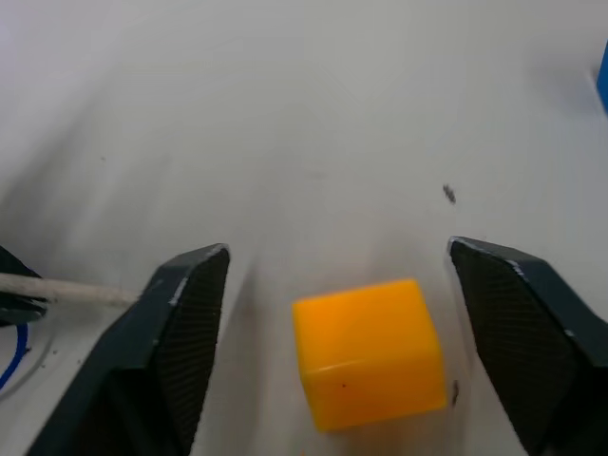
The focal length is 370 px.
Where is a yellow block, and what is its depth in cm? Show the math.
Pixel: (370, 349)
Opposite edges: (299, 369), (439, 342)
Span in the image = √((439 - 299)² + (369 - 342)²) = 143 px
Real span ≈ 3.2 cm
Distance = focal length · real span / span in the image = 370 · 3.2 / 143 = 8.3 cm
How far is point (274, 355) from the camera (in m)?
0.107
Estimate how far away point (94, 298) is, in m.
0.117
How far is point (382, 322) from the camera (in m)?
0.086
